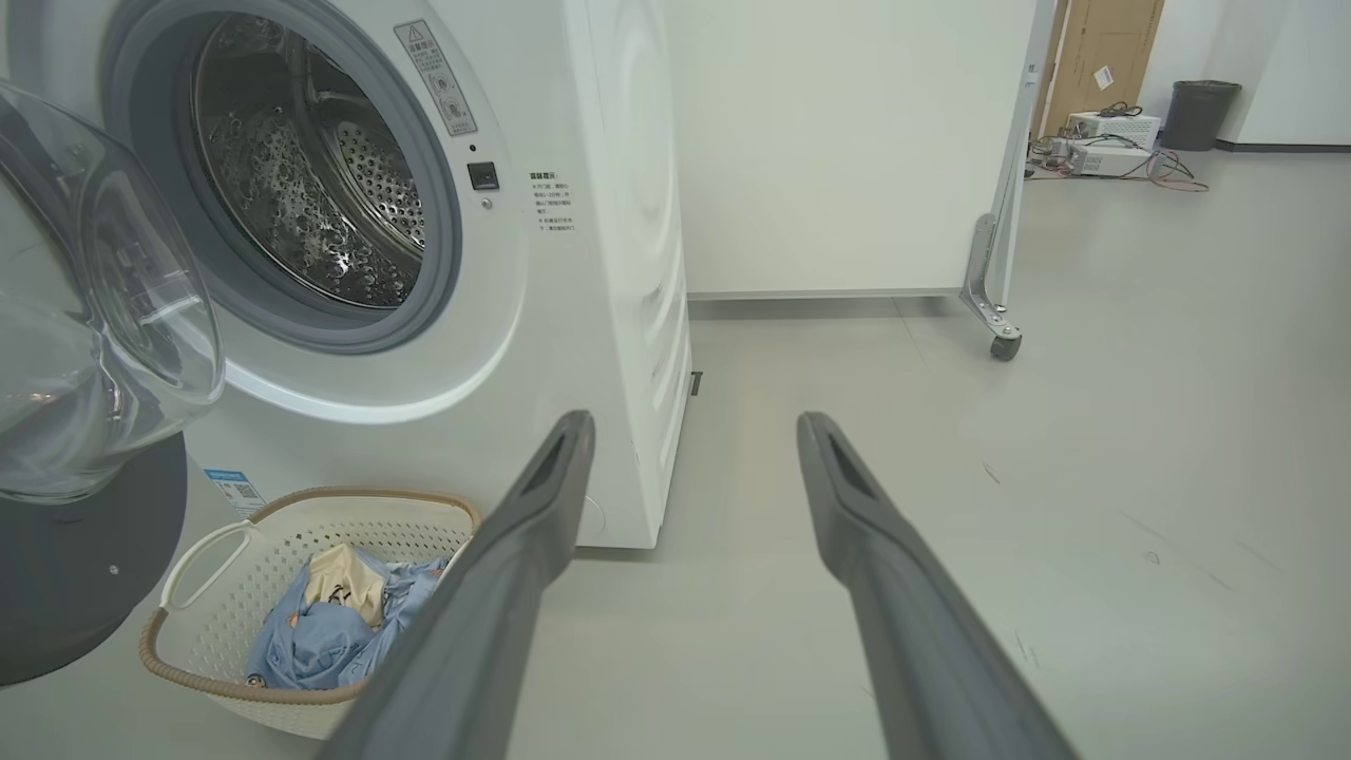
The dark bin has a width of 21 centimetres.
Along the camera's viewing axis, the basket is 57 centimetres out.
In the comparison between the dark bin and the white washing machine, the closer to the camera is the white washing machine.
